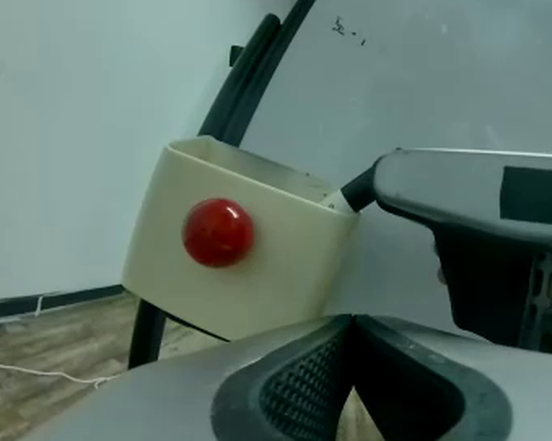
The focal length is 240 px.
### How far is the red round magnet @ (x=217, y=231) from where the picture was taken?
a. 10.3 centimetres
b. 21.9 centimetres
a

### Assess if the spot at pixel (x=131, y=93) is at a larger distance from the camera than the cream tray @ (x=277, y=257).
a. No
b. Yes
b

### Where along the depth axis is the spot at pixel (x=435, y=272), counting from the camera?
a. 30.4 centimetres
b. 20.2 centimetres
b

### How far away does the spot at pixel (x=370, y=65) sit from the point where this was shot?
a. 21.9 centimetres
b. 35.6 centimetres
a

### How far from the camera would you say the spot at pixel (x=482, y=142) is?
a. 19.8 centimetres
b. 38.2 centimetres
a

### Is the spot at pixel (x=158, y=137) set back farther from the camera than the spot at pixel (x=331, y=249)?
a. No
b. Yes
b

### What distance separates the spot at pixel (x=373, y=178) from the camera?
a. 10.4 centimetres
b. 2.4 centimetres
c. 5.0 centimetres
a

